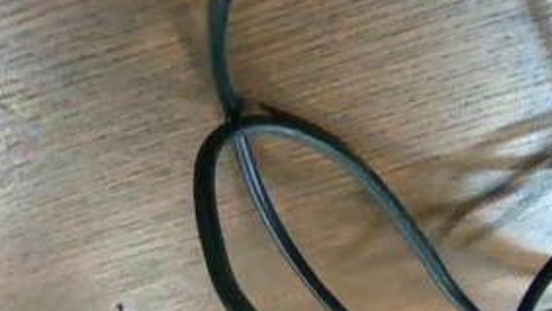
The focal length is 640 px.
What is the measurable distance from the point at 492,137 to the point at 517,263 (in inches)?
2.30

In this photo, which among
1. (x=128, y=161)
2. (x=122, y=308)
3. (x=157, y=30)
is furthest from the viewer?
(x=122, y=308)

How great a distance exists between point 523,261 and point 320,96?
94mm

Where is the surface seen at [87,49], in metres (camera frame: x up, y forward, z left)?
(0.019, 0.112, 0.033)

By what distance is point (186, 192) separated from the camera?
142 mm

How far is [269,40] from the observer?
0.377 feet

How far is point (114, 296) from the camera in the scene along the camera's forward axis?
6.59 inches

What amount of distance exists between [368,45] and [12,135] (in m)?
0.07

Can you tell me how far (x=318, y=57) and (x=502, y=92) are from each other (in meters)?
0.04

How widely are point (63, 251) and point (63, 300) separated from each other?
0.068 ft

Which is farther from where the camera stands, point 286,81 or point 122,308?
point 122,308

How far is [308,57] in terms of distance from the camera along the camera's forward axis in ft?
0.39

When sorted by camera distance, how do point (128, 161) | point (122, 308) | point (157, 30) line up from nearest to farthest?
1. point (157, 30)
2. point (128, 161)
3. point (122, 308)

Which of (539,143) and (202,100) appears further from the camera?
(539,143)

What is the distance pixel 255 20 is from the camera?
4.40 inches

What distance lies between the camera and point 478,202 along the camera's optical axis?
0.16 m

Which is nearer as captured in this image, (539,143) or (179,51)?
(179,51)

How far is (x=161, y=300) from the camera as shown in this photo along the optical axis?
0.17 meters

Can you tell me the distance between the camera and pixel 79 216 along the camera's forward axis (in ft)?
0.47

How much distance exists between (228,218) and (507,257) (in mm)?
84

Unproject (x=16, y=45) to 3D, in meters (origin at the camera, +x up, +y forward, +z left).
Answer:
(0.019, 0.109, 0.044)

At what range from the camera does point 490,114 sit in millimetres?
136

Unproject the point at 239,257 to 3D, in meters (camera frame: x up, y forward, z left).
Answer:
(-0.026, 0.163, 0.009)
